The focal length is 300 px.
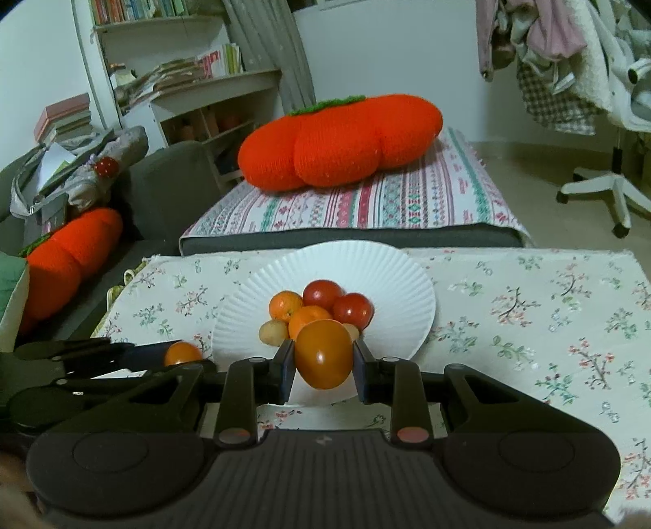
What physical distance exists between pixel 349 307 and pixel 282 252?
18.4cm

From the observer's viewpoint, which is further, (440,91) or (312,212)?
(440,91)

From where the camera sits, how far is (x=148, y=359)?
7.40 inches

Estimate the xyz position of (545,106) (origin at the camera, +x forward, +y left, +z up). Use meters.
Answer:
(0.718, -0.780, 0.599)

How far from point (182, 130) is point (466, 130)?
160.1cm

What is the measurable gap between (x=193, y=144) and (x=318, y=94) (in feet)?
4.702

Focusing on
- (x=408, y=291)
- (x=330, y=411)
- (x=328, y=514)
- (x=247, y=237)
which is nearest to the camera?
(x=328, y=514)

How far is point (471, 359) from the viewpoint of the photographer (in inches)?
9.39

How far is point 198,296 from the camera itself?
0.408m

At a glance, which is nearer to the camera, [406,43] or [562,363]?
[562,363]

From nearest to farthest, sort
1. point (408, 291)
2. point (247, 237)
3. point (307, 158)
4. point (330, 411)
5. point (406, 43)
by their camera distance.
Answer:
1. point (330, 411)
2. point (408, 291)
3. point (307, 158)
4. point (247, 237)
5. point (406, 43)

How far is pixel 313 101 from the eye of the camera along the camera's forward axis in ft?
5.519

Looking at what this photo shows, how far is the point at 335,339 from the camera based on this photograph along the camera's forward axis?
0.129 metres

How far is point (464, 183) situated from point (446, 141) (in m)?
0.266

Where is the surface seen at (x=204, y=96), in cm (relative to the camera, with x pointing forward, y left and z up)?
(110.0, 52.6, 80.2)

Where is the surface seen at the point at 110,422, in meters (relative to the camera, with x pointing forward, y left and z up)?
(0.051, 0.049, -0.033)

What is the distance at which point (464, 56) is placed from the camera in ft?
3.962

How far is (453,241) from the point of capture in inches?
14.48

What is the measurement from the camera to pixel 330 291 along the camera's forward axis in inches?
11.75

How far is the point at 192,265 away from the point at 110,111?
3.798 feet

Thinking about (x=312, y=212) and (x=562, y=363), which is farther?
(x=312, y=212)

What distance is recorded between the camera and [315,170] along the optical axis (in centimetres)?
40.0

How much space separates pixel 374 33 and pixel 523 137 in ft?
3.441
